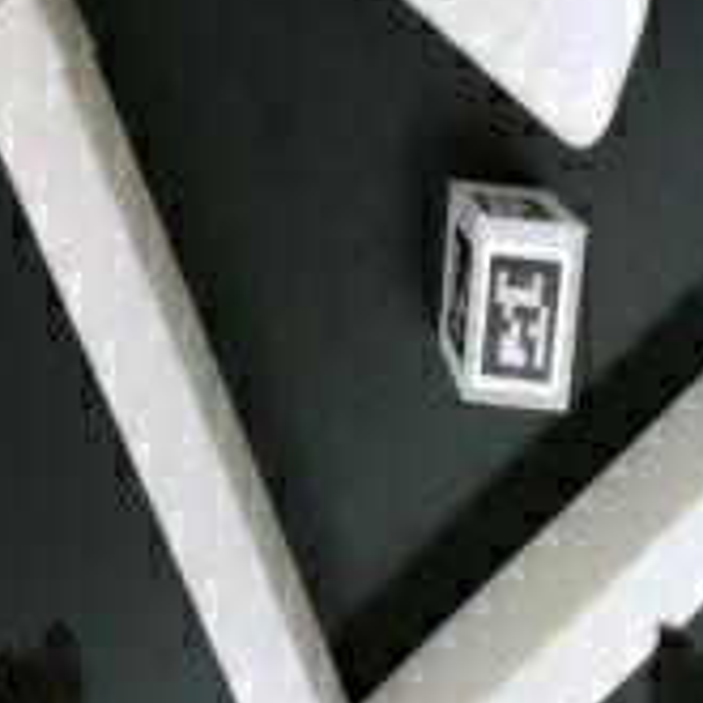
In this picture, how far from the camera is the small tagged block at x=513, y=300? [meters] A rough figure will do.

I'd say 0.19 m.

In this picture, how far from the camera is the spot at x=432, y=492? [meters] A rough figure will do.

I'd say 0.23 m.

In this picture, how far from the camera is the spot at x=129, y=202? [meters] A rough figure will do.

I'd say 0.18 m.

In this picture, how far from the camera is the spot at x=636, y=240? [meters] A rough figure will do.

I'd say 0.22 m.

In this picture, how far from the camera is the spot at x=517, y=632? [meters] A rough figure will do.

I'd say 0.22 m.

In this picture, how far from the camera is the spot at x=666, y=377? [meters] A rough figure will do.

I'd say 0.23 m.

